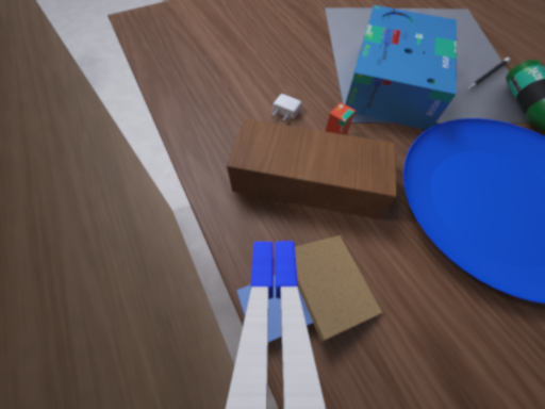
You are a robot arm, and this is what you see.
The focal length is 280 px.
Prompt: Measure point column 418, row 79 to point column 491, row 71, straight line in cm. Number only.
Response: 22.5

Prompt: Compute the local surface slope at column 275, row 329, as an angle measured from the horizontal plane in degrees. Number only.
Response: 0

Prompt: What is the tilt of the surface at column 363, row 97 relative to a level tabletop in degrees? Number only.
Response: 90

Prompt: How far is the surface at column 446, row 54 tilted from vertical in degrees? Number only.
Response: 90

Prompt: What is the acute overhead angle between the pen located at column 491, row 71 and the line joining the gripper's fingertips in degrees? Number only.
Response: 39

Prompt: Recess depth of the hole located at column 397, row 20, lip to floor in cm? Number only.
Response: 0.4

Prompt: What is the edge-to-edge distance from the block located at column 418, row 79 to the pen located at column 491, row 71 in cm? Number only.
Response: 5.6

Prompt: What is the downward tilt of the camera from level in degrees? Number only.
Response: 61

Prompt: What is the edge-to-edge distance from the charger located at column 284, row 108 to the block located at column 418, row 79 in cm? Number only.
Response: 7.0

